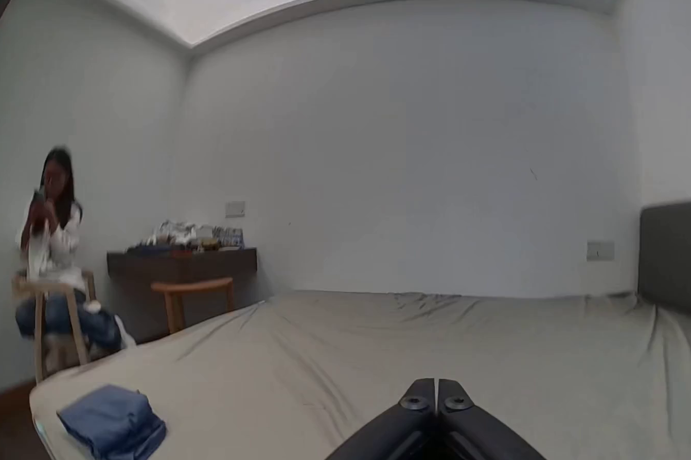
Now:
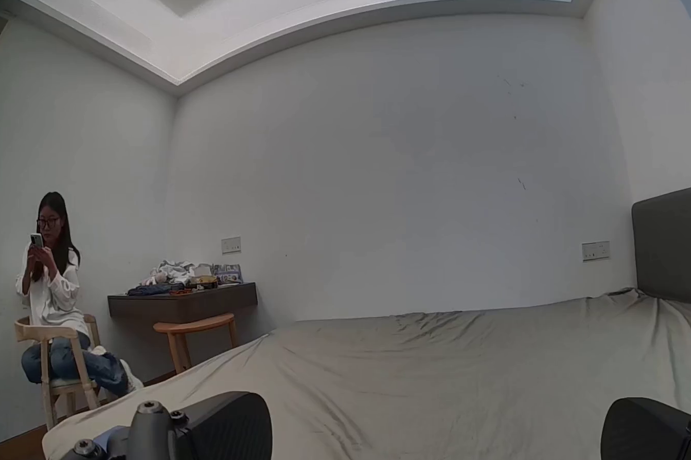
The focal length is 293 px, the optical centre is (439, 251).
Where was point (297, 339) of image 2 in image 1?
[294, 309]
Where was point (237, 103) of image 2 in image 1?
[254, 67]
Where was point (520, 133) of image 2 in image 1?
[538, 124]
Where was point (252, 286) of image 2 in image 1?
[253, 251]
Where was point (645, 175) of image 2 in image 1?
[657, 181]
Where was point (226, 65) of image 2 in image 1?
[246, 29]
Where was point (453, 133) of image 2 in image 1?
[470, 117]
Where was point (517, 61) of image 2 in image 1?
[542, 52]
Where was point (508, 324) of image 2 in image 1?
[506, 314]
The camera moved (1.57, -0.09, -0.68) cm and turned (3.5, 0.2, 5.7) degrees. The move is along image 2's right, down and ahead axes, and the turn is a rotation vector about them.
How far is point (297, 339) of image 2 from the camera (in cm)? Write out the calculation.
In image 1: (294, 309)
Lens distortion: too large to triangulate
Estimated depth ≈ 115.9 cm
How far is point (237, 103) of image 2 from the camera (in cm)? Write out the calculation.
In image 1: (254, 67)
Lens distortion: too large to triangulate
Estimated depth ≈ 156.5 cm
